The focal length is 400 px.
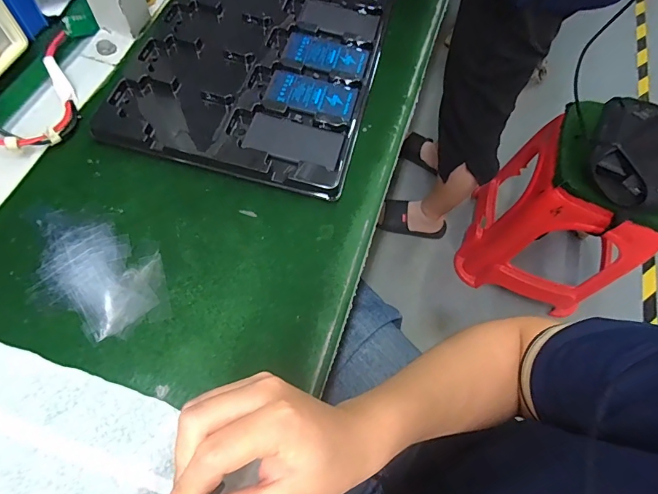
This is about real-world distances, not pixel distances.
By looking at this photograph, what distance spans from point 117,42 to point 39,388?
0.341 m

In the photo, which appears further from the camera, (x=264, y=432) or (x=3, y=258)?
(x=3, y=258)

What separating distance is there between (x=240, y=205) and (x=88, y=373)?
17.2cm

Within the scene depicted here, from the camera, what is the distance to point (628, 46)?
1556 millimetres

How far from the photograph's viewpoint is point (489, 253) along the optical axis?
41.68 inches

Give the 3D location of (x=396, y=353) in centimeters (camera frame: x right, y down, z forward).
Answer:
(9.1, 14.5, 54.5)

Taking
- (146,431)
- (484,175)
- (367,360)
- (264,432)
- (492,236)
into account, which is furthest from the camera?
(492,236)

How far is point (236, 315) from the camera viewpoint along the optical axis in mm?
312

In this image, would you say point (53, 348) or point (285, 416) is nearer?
point (285, 416)

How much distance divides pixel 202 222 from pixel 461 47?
1.970 ft

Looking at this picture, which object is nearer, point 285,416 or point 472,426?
point 285,416

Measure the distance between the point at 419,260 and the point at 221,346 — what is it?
922 millimetres

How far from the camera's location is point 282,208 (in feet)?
1.168

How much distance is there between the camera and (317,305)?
1.055ft

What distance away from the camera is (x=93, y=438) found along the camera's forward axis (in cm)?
27.1

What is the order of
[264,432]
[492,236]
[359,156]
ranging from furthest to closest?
[492,236] > [359,156] > [264,432]

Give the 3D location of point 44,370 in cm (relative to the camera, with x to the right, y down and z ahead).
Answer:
(-20.3, 8.8, 28.5)

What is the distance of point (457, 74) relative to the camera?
0.757 meters

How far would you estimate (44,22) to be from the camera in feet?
1.345

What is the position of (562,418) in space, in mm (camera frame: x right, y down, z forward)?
(150, 110, 257)

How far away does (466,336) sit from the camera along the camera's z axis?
322 mm

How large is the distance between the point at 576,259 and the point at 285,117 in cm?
106.6

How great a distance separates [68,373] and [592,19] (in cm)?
154.9
